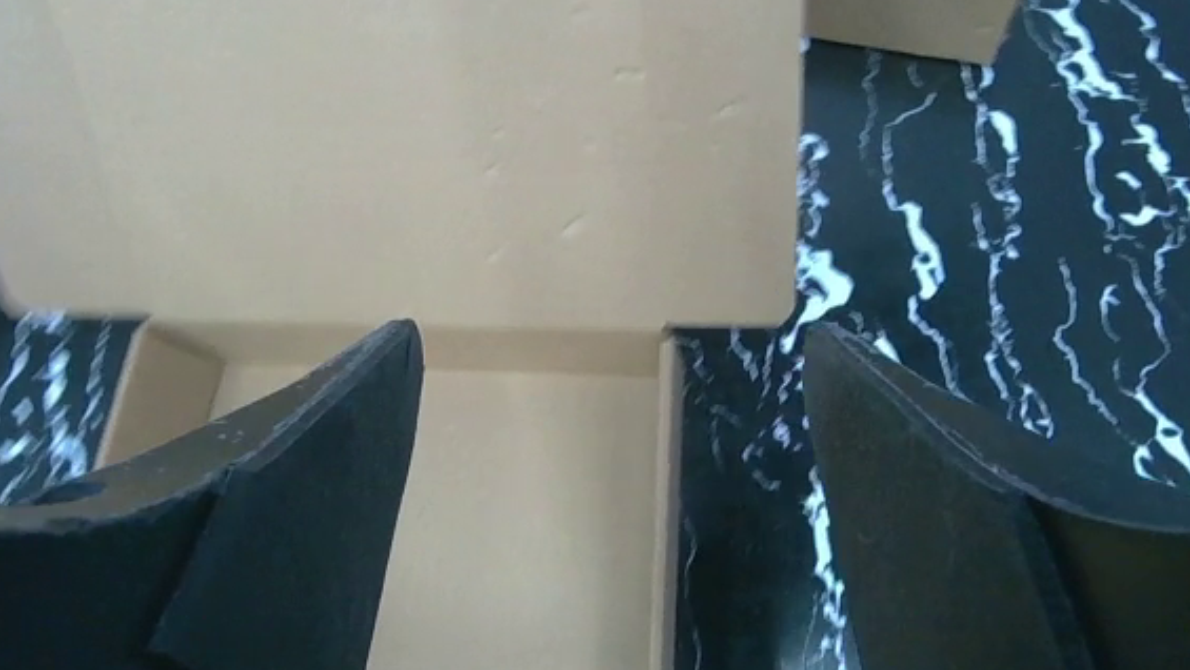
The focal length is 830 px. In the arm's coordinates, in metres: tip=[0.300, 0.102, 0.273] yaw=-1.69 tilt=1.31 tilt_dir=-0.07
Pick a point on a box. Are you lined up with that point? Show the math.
Box: at (327, 47)
Spot straight below the gripper: (713, 512)
Error right in the image ~ -0.132 m
Error up in the image ~ 0.158 m
Image right, in the arm's axes = (cos(yaw), sin(yaw)) = (cos(-1.69), sin(-1.69)) = (-0.119, -0.993)
Image up, in the arm's axes = (-sin(yaw), cos(yaw)) = (0.993, -0.119)
Move = error right * image right + error up * image up = -0.132 * (-0.119, -0.993) + 0.158 * (0.993, -0.119) = (0.173, 0.112) m
Target = tip + move = (0.300, 0.102) + (0.173, 0.112) = (0.473, 0.214) m
Distance to move = sqrt(0.173**2 + 0.112**2) = 0.206 m
Lined up (within 0.02 m)? 0.206 >= 0.02, so no
